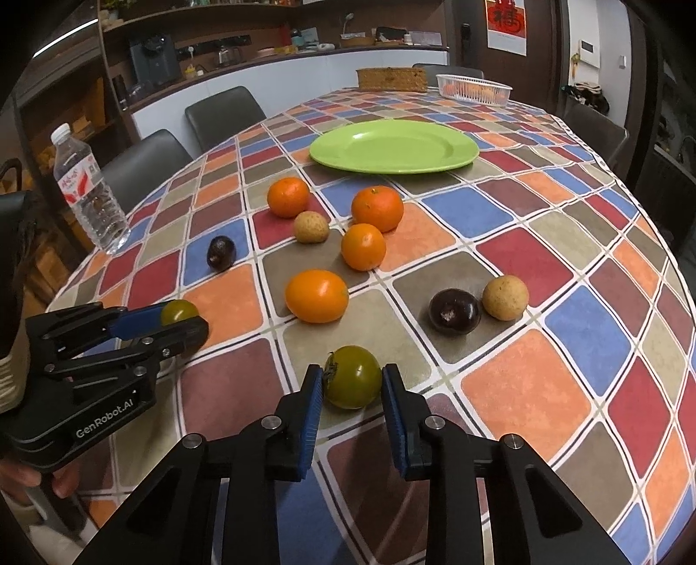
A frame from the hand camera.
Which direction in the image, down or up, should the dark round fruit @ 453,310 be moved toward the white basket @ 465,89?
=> Up.
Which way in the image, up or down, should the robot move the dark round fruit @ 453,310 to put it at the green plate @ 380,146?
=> Up.
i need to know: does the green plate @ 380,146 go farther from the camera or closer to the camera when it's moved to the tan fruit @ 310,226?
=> Closer.
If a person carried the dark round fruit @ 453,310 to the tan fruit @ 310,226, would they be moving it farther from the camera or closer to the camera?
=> Farther.
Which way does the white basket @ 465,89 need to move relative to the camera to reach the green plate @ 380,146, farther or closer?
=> Closer.
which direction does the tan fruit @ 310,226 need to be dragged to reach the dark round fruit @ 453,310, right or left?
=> Right.
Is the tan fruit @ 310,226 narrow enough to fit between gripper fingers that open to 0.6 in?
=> No.
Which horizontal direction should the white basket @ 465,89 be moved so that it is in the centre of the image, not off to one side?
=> Left.
